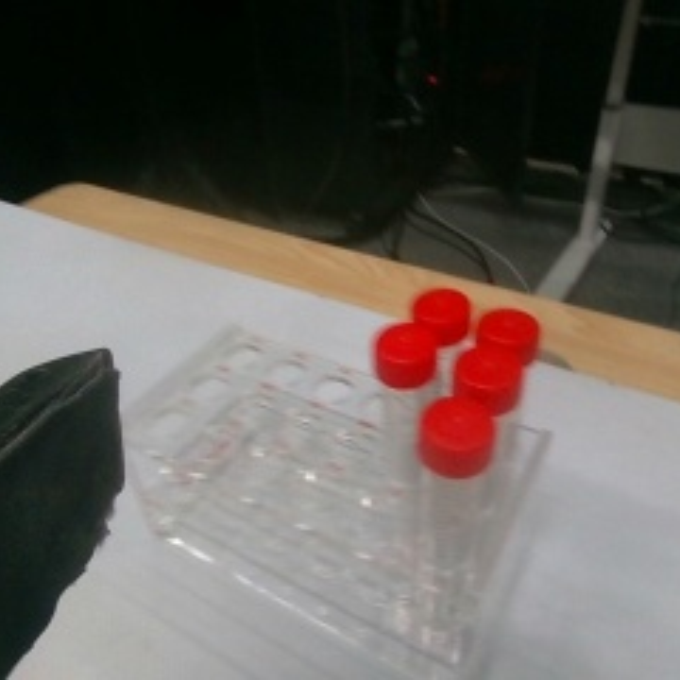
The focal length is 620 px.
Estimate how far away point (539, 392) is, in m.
0.355
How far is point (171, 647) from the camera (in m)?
0.245
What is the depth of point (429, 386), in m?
0.194
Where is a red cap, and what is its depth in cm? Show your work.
Location: (454, 423)
Edges: (457, 398), (457, 477)
Apparent size = 477 - 398 = 79 px
Actual size ≈ 2.1 cm
Depth = focal length · actual size / apparent size = 620 · 2.1 / 79 = 16.5 cm
